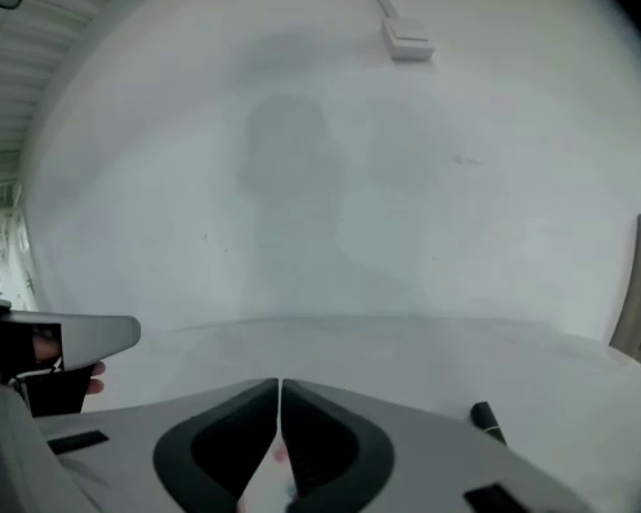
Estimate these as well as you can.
<question>whats closer to the camera the surface at (124, 379) or the surface at (209, 338)
Return JSON.</question>
<answer>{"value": "surface at (124, 379)"}</answer>
<question>Of the surface at (418, 168) and the surface at (210, 204), which one is farther from the camera? Return JSON.</question>
<answer>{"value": "surface at (210, 204)"}</answer>
<question>Would you say the surface at (267, 141) lies more than 73 cm from where the camera is? Return JSON.</question>
<answer>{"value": false}</answer>
<question>Quick check: how far is the surface at (366, 205) from the surface at (210, 204) (centimeters)? Return JSON.</question>
<answer>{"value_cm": 33}</answer>
<question>For this image, determine the depth of the surface at (277, 302). [centimeters] Return JSON.</question>
<answer>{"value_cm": 42}</answer>
<question>Give me the depth of the surface at (366, 205). [centimeters] Return JSON.</question>
<answer>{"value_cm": 37}</answer>
